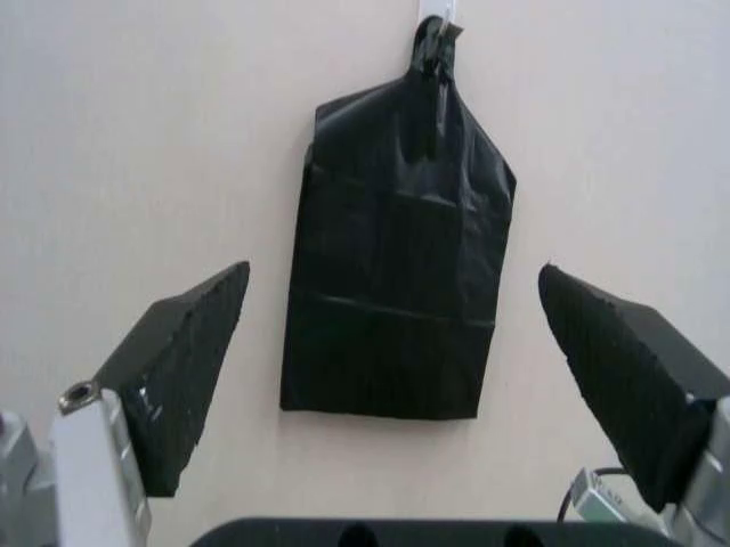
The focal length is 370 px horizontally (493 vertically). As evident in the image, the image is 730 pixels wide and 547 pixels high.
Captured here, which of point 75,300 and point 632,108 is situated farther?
point 632,108

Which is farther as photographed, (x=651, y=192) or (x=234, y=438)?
(x=651, y=192)

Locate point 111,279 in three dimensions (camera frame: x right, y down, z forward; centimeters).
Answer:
(-31.0, 0.1, 45.2)

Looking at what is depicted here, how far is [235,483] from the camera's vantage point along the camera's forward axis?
0.526 m

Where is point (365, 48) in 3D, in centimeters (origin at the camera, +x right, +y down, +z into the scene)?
(0.4, -22.8, 48.7)

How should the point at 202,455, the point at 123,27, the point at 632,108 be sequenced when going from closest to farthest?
1. the point at 123,27
2. the point at 202,455
3. the point at 632,108

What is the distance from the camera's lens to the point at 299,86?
1.556 feet

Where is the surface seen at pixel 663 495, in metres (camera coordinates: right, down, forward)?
(0.066, 0.036, 0.081)

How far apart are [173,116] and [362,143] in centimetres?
23.1

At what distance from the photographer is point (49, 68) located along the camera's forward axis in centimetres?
40.9

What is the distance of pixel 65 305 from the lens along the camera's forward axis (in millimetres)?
443

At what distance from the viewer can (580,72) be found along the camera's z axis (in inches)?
22.26

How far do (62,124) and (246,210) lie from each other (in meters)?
0.214

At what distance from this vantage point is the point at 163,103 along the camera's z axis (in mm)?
440

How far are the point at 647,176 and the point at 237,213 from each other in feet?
2.181

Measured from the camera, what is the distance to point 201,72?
0.445 meters

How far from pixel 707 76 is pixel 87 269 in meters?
0.967

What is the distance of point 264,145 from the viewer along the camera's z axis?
474 millimetres

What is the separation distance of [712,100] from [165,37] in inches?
33.73

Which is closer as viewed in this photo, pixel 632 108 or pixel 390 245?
pixel 390 245

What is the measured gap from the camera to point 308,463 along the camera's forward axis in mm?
549

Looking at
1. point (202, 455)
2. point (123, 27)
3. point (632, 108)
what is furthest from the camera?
point (632, 108)

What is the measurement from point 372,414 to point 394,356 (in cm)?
7.1
